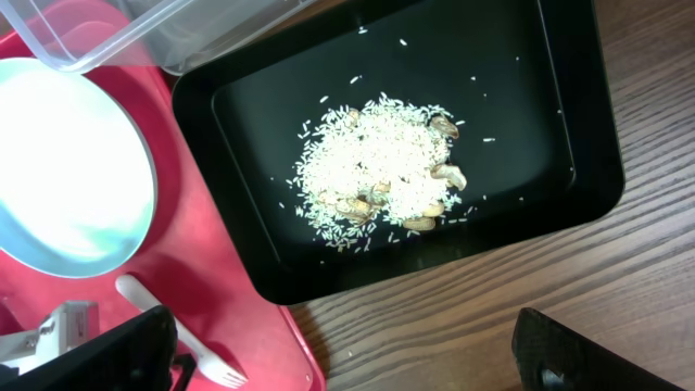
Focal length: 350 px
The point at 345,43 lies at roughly 0.255 metres from the camera.
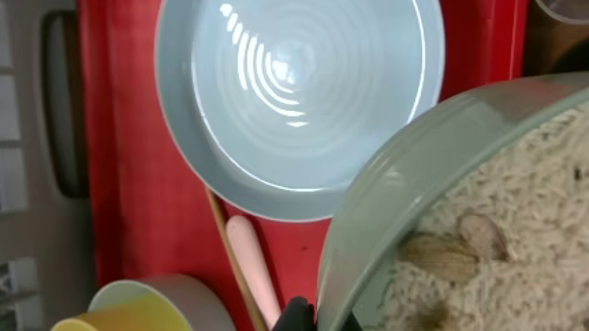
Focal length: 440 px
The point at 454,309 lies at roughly 0.122 metres from the camera.
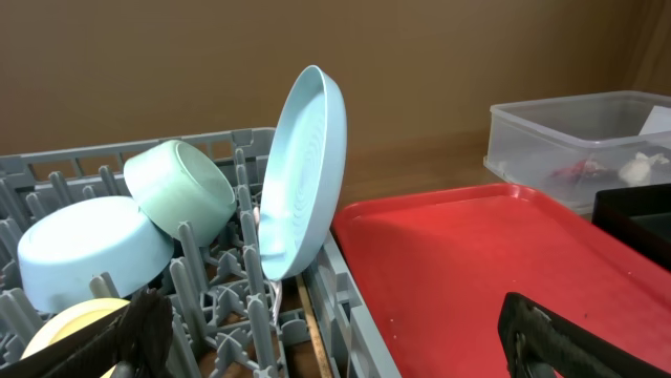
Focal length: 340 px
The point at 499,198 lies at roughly 0.483 metres from the camera.
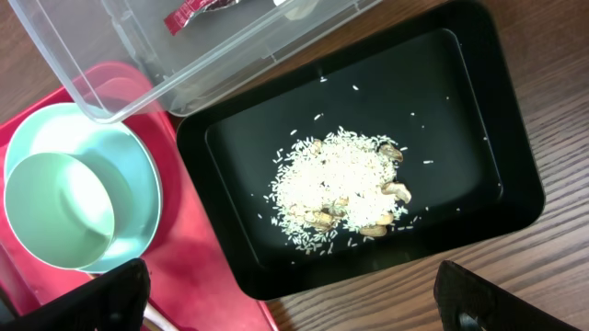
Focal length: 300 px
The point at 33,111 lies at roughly 0.313 metres from the camera.
